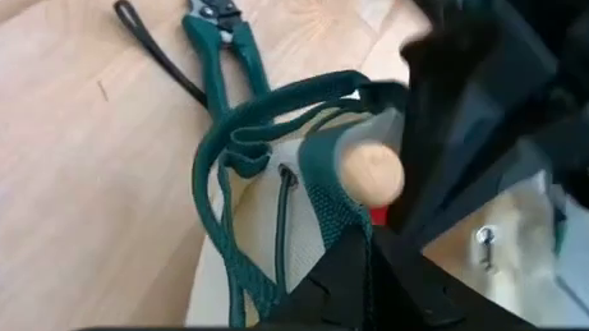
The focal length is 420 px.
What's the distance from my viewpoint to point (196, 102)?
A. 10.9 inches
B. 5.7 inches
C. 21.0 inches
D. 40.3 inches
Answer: A
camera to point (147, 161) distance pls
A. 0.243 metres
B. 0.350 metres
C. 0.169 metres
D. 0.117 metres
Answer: A
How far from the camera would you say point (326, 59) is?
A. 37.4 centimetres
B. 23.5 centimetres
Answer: A
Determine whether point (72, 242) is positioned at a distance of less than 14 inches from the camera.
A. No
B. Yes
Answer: B
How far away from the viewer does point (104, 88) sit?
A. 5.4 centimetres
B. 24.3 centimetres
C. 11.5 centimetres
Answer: B
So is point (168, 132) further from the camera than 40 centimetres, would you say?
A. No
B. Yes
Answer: A
